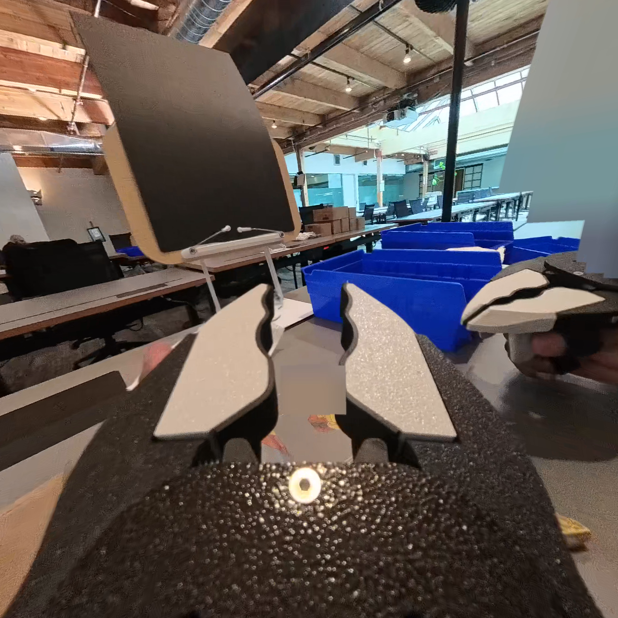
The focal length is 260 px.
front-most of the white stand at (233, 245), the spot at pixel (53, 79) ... the white stand at (233, 245)
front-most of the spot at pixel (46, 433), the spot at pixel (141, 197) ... the spot at pixel (46, 433)
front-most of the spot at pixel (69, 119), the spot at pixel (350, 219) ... the spot at pixel (350, 219)
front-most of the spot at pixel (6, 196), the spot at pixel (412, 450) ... the spot at pixel (412, 450)
